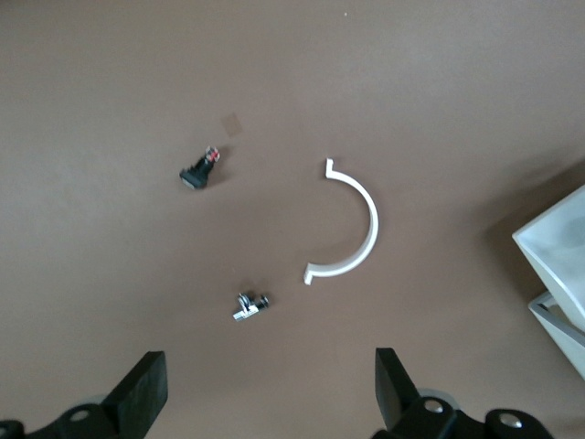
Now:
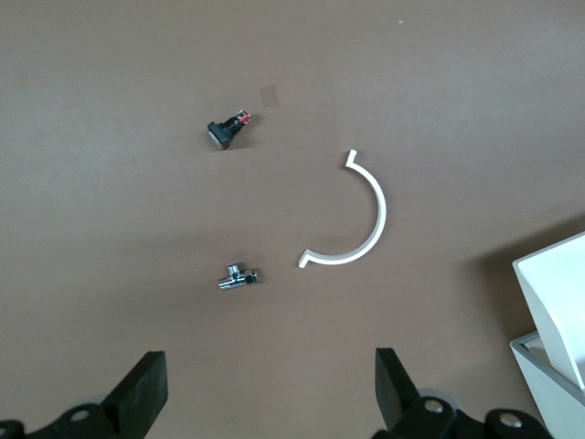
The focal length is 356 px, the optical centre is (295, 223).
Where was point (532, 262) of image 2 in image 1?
[532, 230]
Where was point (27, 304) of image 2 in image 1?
[63, 373]
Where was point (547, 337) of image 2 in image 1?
[561, 301]
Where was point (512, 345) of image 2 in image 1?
[531, 307]
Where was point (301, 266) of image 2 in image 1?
[307, 282]
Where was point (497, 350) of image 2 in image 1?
[518, 315]
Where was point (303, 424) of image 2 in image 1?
[347, 422]
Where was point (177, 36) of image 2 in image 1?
[125, 88]
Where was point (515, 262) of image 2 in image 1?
[514, 235]
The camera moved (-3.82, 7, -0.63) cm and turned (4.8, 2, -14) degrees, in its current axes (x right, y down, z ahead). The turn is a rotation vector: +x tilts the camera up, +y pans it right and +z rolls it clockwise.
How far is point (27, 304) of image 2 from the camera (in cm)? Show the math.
Match in image 1: (63, 373)
Lens distortion: small
With the camera's turn undone = (63, 373) rotated by (-4.8, -2, 14) degrees = (1, 347)
Shift in y = 347 − 304 = 43 px
Pixels from centre = 347 − 223 = 124 px
Depth = (focal length × move down − pixels from centre × move ahead) ÷ shift = (356 × 7 − 124 × (-0.63)) ÷ 43 = (2492 − (-78.12)) ÷ 43 = 2570.12 ÷ 43 = 59.8 cm
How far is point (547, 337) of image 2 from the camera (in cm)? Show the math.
Match in image 1: (561, 301)
Lens distortion: small
With the camera's turn undone = (561, 301) rotated by (-4.8, -2, 14) degrees = (519, 392)
Shift in y = 392 − 337 = 55 px
Pixels from centre = 392 − 223 = 169 px
Depth = (focal length × move down − pixels from centre × move ahead) ÷ shift = (356 × 7 − 169 × (-0.63)) ÷ 55 = (2492 − (-106.47)) ÷ 55 = 2598.47 ÷ 55 = 47.2 cm
